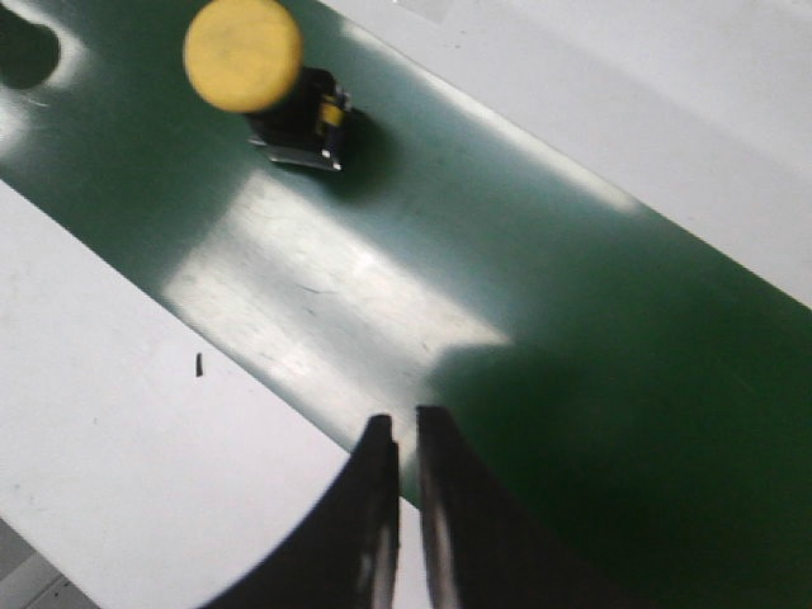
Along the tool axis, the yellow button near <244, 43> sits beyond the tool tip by 7.8 cm.
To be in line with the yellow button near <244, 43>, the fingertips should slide 4.5 cm to the left.
